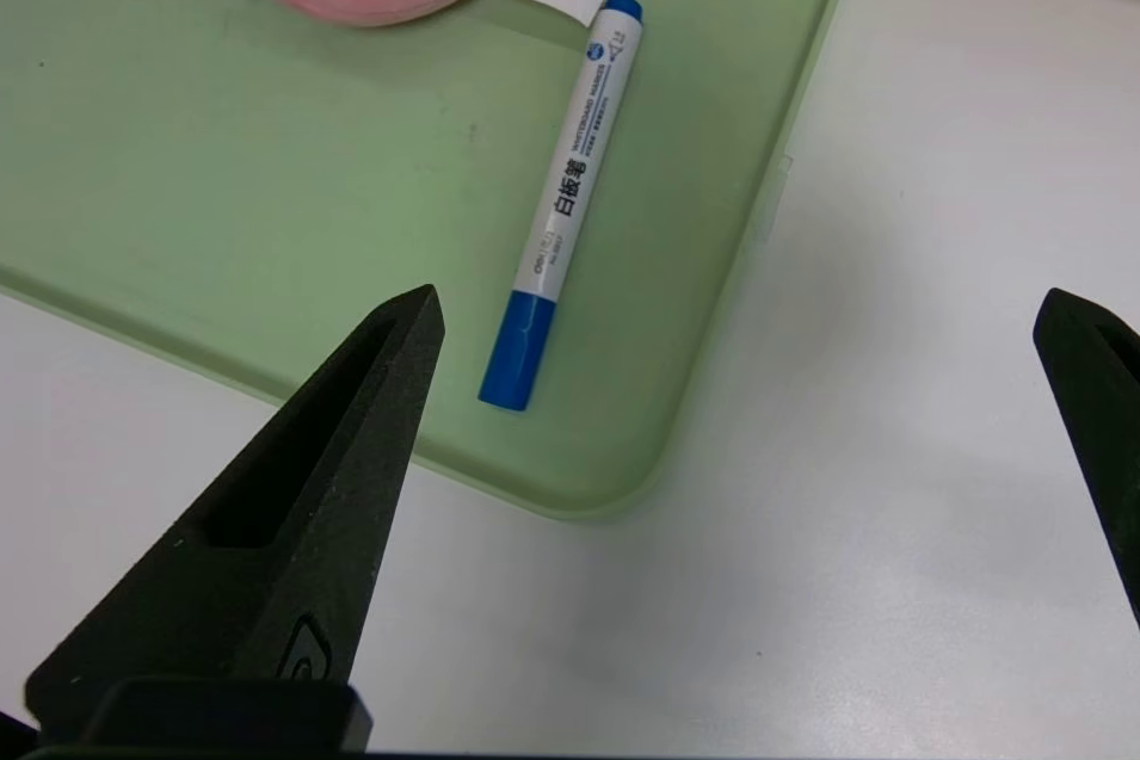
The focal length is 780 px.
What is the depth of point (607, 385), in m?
0.263
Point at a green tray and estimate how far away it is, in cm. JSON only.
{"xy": [203, 166], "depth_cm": 29.1}
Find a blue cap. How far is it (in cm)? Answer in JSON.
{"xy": [527, 315], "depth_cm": 25.5}
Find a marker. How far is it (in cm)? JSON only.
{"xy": [617, 25], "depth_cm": 25.9}
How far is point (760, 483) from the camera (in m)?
0.254
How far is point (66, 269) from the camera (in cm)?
29.3
